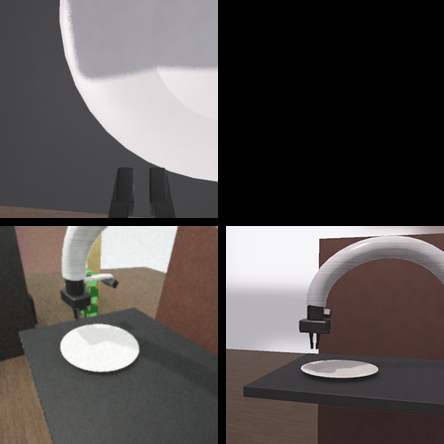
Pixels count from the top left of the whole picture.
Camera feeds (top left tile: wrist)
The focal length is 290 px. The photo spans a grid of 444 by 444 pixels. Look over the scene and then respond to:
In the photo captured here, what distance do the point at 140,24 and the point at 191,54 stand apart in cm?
3.9

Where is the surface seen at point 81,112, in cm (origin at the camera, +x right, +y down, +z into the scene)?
(-2.1, 0.3, 22.5)

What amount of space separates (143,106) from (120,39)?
0.170 ft

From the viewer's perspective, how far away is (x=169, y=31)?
0.173 m

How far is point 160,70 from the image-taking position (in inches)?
7.48

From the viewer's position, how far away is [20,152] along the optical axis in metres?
0.260

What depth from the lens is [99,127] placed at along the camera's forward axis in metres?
0.232

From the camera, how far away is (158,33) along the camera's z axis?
17.5 cm

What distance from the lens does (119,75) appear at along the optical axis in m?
0.188

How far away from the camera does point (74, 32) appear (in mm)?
169

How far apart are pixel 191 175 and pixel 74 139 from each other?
0.330 ft

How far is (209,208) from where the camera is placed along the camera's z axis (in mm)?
279

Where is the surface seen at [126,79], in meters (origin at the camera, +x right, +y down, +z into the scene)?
(0.011, -0.019, 0.190)
